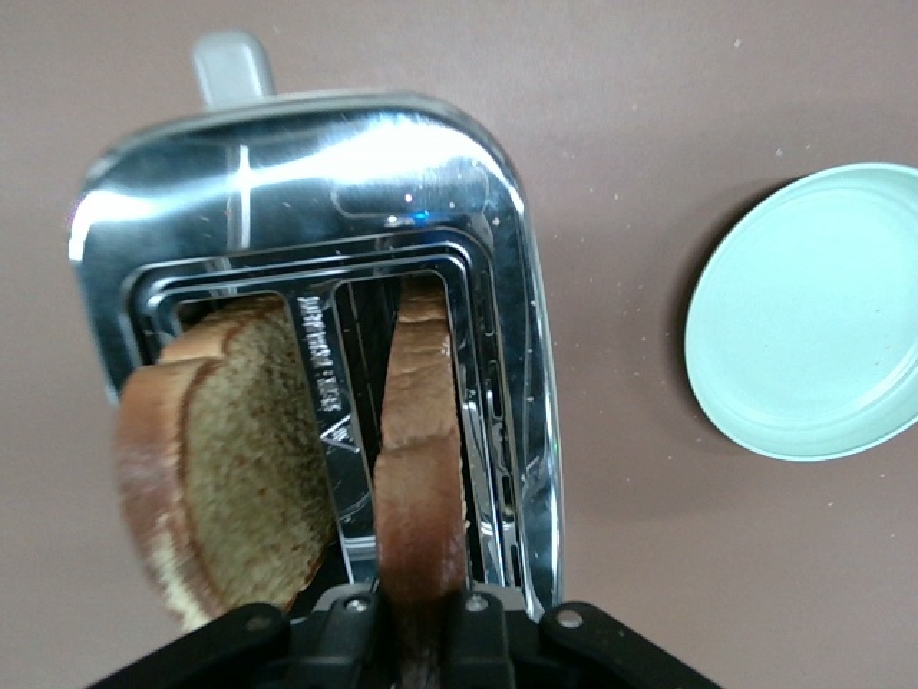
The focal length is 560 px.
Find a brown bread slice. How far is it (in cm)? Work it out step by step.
Pixel: (419, 460)
Endpoints: (374, 492), (463, 488)
Apparent size = √((463 - 374)² + (492 - 488)²) = 89 px
Physical size ≈ 2.0 cm
Depth = focal length × physical size / apparent size = 560 × 2.0 / 89 = 12.6 cm
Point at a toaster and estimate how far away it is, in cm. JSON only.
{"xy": [317, 172], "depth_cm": 16.3}
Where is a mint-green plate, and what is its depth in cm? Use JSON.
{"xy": [803, 317], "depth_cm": 37.3}
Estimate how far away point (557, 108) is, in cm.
33.2
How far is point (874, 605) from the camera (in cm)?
46.0
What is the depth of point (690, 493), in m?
0.42
